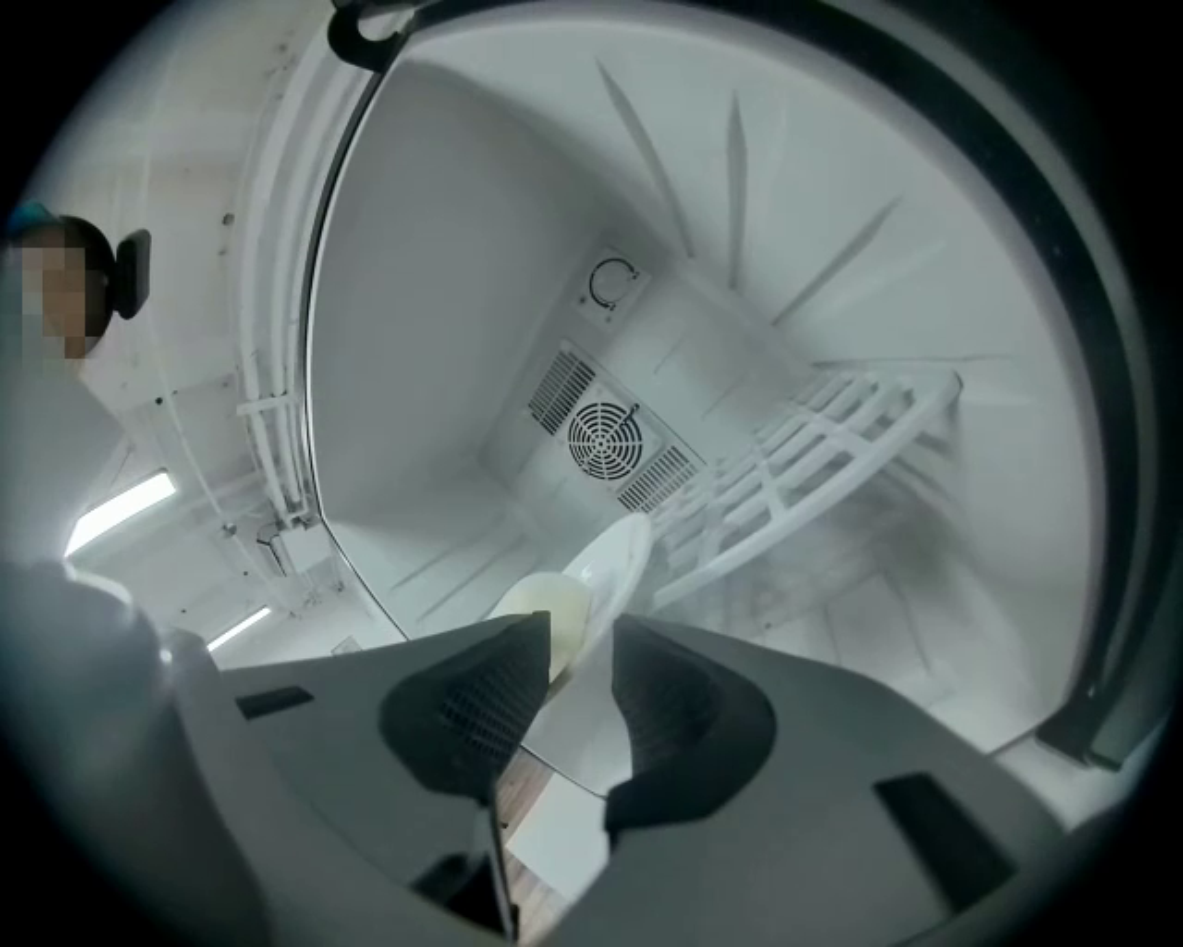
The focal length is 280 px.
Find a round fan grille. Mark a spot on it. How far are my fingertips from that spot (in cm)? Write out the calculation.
Where the fingertips would meet: at (567, 607), depth ≈ 10.7 cm
Round fan grille: at (603, 437), depth ≈ 27.0 cm
Forward = object depth - fingertip depth = 27.0 - 10.7 = 16.3 cm
Right of the fingertips ≈ 2.5 cm
Down from the fingertips ≈ -9.1 cm
Distance = sqrt(forward^2 + right^2 + down^2) = sqrt(16.3^2 + 2.5^2 + (-9.1)^2) = 18.8 cm
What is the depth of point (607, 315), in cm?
23.4
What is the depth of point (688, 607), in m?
0.307
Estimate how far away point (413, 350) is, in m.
0.179
